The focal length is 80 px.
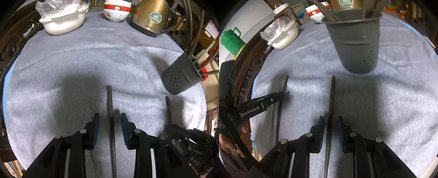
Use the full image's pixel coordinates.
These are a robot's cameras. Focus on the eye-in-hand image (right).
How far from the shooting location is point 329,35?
22.4cm

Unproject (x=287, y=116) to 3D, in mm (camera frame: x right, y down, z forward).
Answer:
(-95, 44, 169)

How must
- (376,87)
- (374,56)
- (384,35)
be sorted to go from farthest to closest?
(384,35) → (376,87) → (374,56)

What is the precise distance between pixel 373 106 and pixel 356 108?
27mm

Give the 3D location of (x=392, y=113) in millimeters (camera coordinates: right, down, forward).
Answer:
(97, 26, 103)

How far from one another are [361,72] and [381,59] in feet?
0.194

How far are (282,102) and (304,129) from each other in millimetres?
96

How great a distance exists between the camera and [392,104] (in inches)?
4.20

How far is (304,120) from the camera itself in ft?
0.495

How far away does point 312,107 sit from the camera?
6.07 inches

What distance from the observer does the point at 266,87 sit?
25.0cm

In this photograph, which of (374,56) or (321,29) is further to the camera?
(321,29)

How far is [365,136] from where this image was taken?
107 mm

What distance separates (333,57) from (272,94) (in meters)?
0.155

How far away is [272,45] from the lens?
0.288 m

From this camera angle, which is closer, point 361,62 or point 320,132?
point 320,132

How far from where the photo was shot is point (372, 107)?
4.64 inches
